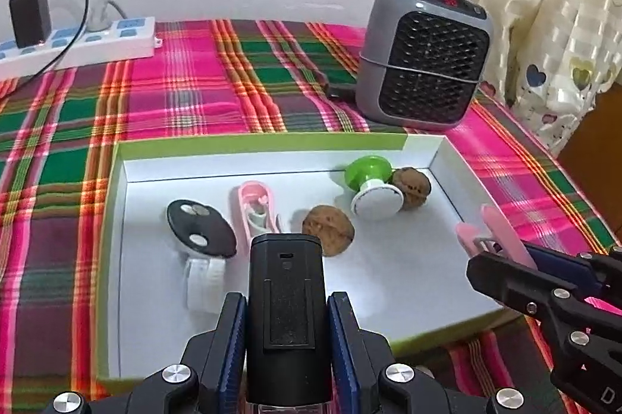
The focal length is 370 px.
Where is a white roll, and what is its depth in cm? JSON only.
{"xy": [203, 279], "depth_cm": 16.3}
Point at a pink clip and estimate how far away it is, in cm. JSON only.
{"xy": [254, 211], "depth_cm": 21.4}
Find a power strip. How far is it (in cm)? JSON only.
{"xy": [107, 44], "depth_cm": 33.3}
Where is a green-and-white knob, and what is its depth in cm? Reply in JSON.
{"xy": [373, 187], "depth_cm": 21.6}
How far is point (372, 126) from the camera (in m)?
0.315
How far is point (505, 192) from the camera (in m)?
0.292
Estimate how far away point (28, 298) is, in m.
0.163
